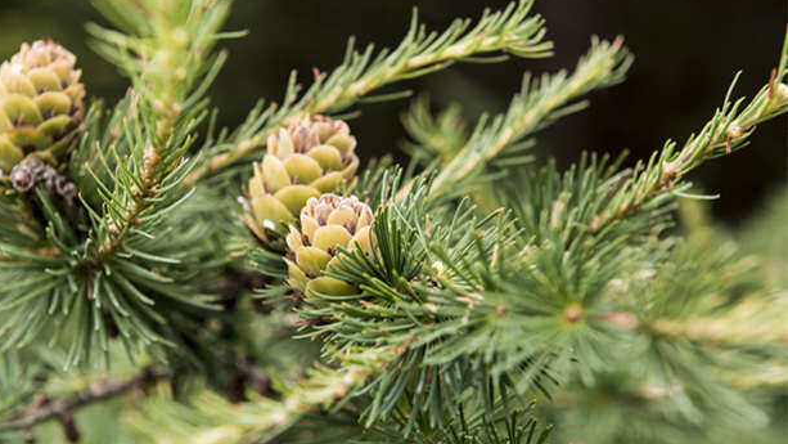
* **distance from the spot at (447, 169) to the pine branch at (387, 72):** 2.7 cm.
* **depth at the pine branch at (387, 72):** 19.1 cm.
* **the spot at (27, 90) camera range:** 18.0 cm.
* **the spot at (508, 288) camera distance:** 13.7 cm.
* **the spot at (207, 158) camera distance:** 20.4 cm.
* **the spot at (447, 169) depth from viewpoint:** 20.2 cm.
